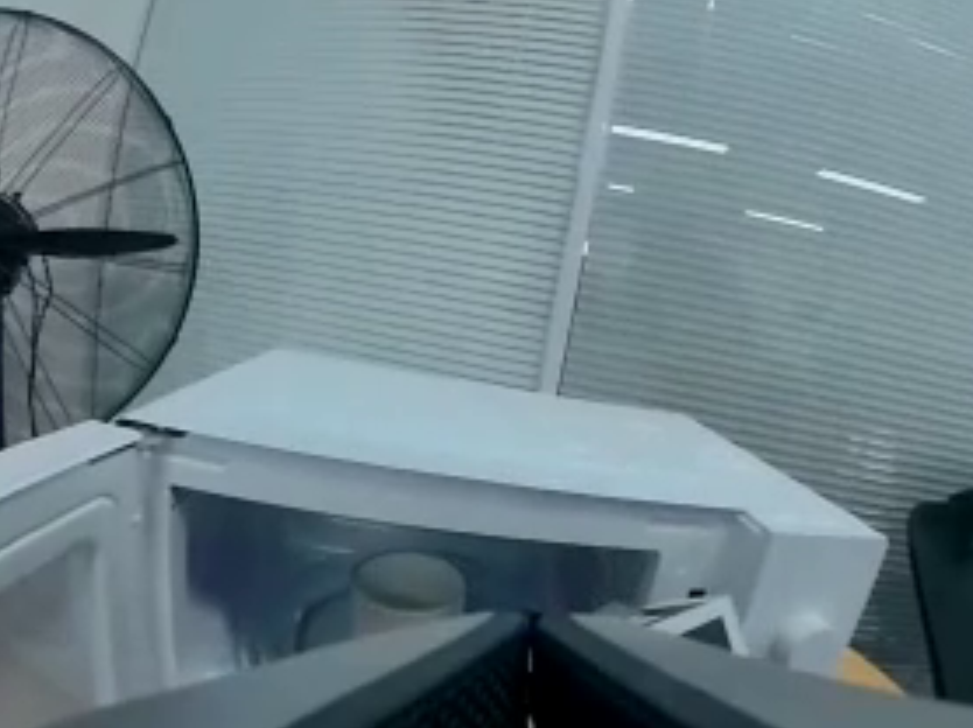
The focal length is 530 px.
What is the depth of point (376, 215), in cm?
95.6
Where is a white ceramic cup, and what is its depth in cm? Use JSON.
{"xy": [400, 586], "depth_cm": 33.0}
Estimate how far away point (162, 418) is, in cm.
24.8
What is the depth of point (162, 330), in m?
0.85
